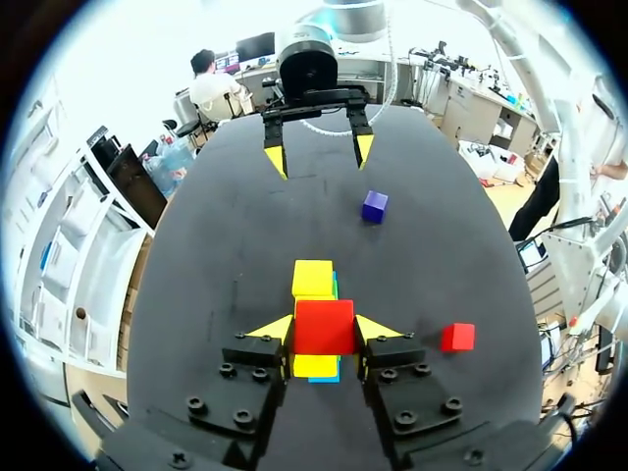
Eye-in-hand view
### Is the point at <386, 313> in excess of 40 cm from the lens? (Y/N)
N.

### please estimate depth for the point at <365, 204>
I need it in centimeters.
Around 28.1 cm.

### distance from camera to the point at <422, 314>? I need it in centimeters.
Around 22.3 cm.

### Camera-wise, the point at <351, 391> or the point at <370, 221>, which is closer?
The point at <351, 391>.

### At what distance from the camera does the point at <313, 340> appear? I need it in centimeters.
Around 9.7 cm.

